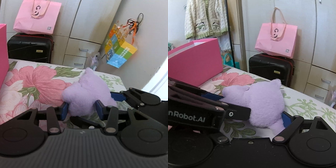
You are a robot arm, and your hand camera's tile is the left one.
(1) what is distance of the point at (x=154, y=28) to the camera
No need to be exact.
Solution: 37 cm
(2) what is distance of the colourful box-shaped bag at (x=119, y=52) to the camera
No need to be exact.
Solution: 52 cm
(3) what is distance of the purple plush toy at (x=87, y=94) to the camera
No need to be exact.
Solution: 15 cm
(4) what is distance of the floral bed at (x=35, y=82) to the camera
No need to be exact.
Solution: 19 cm
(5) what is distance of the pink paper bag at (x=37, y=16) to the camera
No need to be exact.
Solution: 49 cm
